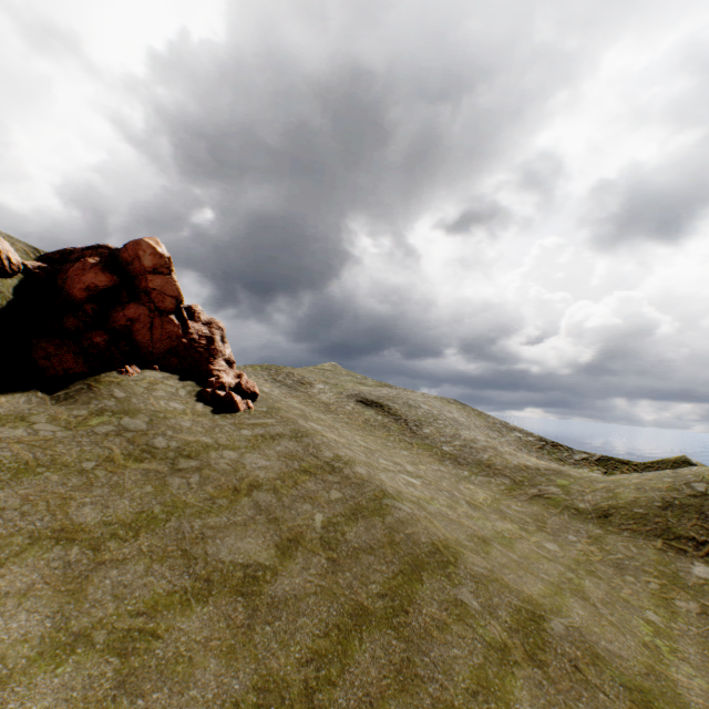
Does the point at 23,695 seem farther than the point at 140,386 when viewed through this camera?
No

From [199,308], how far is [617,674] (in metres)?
28.0

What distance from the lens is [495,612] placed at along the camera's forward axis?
1158 centimetres

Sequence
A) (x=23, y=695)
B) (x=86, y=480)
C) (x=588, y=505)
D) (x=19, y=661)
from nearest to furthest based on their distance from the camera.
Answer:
(x=23, y=695) → (x=19, y=661) → (x=86, y=480) → (x=588, y=505)

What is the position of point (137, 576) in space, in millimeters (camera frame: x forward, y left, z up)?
(9648, 5895, -6045)

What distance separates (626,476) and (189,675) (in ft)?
106

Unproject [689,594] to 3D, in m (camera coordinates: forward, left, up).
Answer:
(16.64, -15.73, -11.26)

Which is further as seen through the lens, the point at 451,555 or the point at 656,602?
the point at 656,602

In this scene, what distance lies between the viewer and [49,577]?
8844 millimetres

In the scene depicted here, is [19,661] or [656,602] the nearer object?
[19,661]

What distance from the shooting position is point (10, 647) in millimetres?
7176

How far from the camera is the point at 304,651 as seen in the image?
9039 mm

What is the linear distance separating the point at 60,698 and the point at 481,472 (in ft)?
91.5

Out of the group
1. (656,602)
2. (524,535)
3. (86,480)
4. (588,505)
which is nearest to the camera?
(86,480)

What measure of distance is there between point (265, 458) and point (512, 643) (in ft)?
37.2

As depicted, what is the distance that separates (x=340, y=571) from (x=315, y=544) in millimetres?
1301

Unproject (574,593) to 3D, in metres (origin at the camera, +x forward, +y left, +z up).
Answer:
(14.77, -9.16, -9.95)

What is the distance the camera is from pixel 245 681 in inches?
319

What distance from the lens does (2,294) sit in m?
17.9

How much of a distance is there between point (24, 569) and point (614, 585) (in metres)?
22.1

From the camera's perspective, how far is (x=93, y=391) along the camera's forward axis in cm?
1711

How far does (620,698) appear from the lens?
33.0 feet

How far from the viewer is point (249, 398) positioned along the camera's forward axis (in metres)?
22.2
